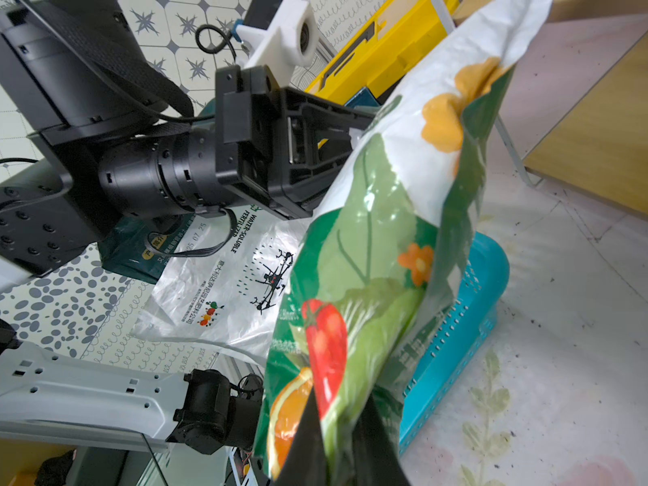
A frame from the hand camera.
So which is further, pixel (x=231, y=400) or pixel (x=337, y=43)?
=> pixel (x=337, y=43)
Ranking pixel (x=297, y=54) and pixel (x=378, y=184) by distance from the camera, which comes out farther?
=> pixel (x=297, y=54)
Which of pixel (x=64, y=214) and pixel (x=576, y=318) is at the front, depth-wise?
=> pixel (x=64, y=214)
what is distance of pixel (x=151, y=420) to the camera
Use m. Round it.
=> 0.37 meters
